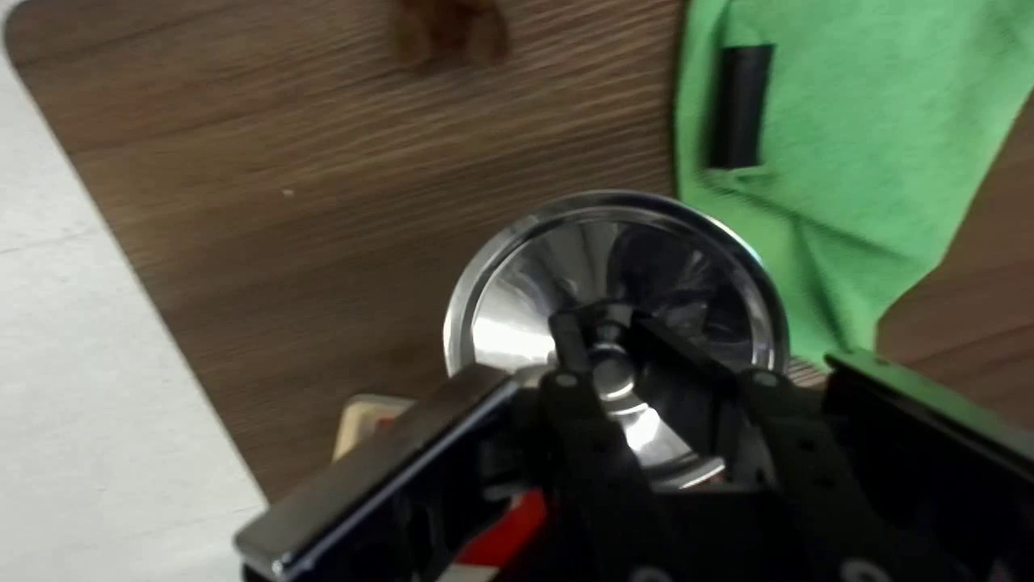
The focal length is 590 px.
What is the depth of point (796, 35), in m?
0.236
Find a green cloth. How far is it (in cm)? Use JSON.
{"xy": [902, 78], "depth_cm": 24.8}
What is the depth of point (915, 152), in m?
0.261
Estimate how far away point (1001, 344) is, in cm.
33.0
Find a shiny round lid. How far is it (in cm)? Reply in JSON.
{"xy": [626, 247], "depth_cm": 17.6}
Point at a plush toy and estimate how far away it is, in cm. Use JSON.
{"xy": [443, 27], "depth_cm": 22.8}
